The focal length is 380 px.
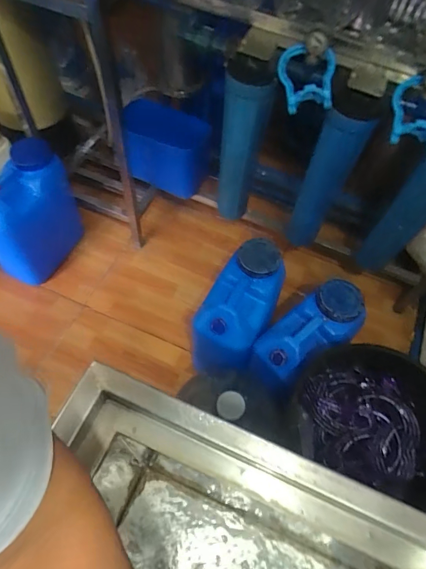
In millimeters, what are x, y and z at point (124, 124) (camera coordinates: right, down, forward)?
(-295, -533, 1268)

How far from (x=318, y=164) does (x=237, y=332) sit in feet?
1.525

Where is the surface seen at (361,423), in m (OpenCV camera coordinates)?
(0.303, 0.282, 0.776)

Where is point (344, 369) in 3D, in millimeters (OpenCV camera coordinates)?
(309, 198, 893)

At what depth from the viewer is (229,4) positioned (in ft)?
2.692

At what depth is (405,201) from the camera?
3.100 feet

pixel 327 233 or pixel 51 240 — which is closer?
pixel 51 240

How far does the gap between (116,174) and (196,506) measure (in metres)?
1.221

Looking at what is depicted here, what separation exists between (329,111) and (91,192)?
1.020 metres

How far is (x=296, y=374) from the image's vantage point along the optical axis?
90.2 cm

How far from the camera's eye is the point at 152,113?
1255 mm

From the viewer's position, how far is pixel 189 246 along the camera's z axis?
5.136 ft

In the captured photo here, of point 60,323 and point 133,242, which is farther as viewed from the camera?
point 133,242

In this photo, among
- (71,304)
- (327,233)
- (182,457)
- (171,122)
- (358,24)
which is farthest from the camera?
(327,233)

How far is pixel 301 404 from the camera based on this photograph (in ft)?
2.812

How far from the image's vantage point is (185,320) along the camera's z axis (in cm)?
140.6

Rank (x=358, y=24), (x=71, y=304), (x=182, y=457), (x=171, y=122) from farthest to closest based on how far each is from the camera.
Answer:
1. (x=71, y=304)
2. (x=171, y=122)
3. (x=358, y=24)
4. (x=182, y=457)

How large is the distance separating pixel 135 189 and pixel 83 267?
35.9 cm

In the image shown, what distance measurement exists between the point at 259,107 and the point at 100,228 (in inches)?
35.41

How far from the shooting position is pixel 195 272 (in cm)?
151.0

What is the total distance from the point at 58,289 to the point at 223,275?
0.695 meters

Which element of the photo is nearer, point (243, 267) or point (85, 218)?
point (243, 267)

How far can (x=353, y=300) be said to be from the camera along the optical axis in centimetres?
97.3
